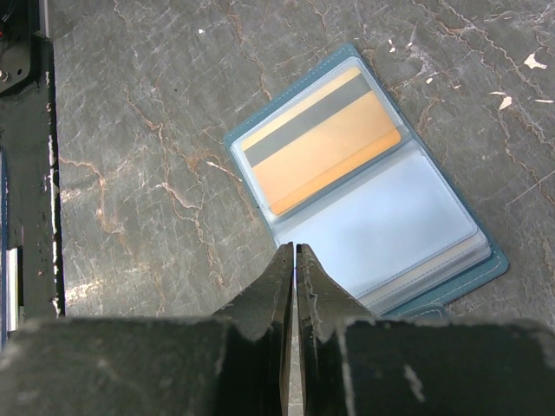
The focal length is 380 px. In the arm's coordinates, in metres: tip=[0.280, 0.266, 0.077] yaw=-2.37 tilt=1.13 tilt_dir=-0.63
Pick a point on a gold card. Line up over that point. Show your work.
Gold card: pixel (334, 130)
Going straight down, the gripper lands at: (337, 263)
Gap right in the picture ≈ 0.002 m
Gap up in the picture ≈ 0.076 m
Picture right, in the arm's axes = (cos(yaw), sin(yaw)) = (cos(-2.37), sin(-2.37)) = (-0.717, -0.697)
Picture up, in the arm's axes = (-sin(yaw), cos(yaw)) = (0.697, -0.717)
Move = gap right * picture right + gap up * picture up = 0.002 * (-0.717, -0.697) + 0.076 * (0.697, -0.717) = (0.052, -0.056) m
New position = tip + move = (0.280, 0.266) + (0.052, -0.056) = (0.332, 0.210) m
Length of the move = sqrt(0.052^2 + (-0.056)^2) = 0.076 m
Lined up to begin with (within 0.02 m)? 0.076 >= 0.02, so no
